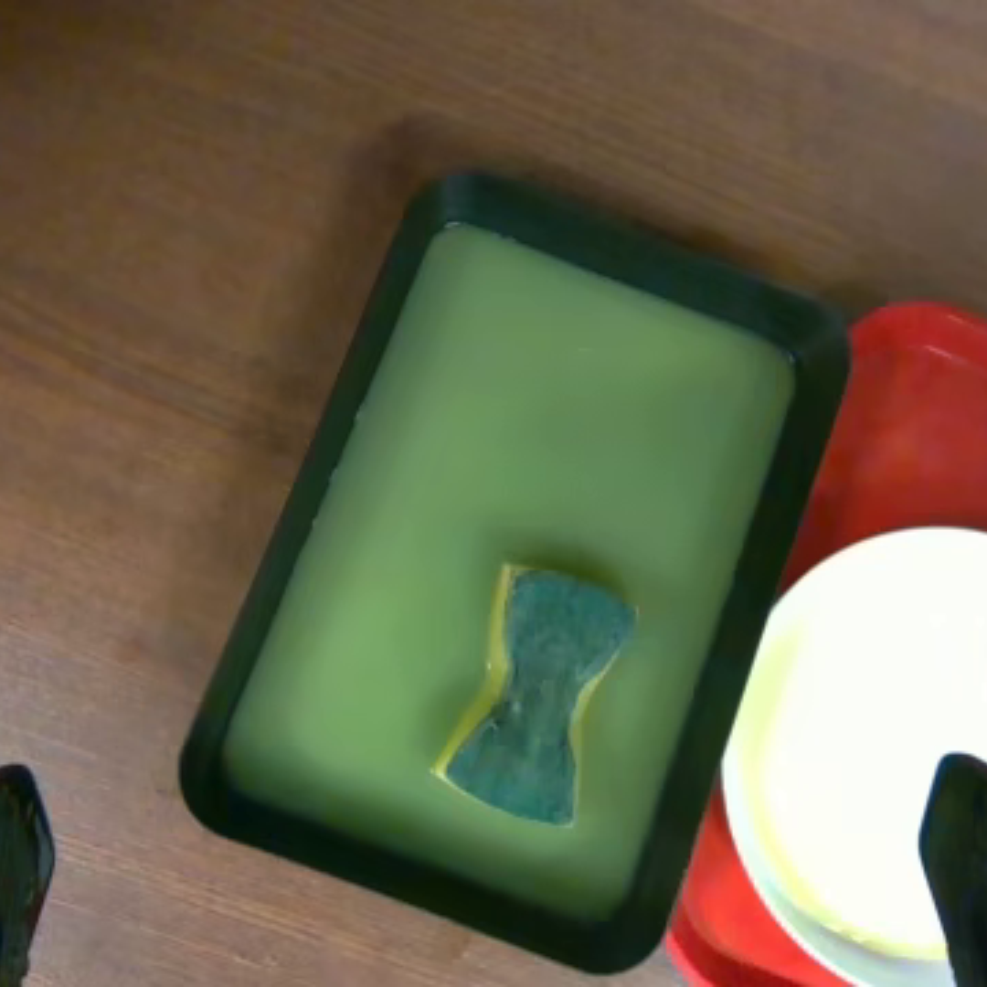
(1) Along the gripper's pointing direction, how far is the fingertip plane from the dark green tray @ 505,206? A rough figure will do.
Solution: 12 inches
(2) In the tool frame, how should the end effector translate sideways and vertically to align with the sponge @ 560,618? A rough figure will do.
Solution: Right: 1 inch, then down: 5 inches
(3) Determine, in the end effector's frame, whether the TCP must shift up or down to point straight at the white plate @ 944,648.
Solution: Down
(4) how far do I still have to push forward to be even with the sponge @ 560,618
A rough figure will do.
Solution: 9 inches
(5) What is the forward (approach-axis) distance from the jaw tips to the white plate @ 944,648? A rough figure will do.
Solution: 9 inches
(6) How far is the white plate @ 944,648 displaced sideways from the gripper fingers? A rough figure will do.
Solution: Right: 8 inches
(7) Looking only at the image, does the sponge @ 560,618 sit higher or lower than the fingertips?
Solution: Higher
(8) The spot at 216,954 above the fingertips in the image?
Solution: No
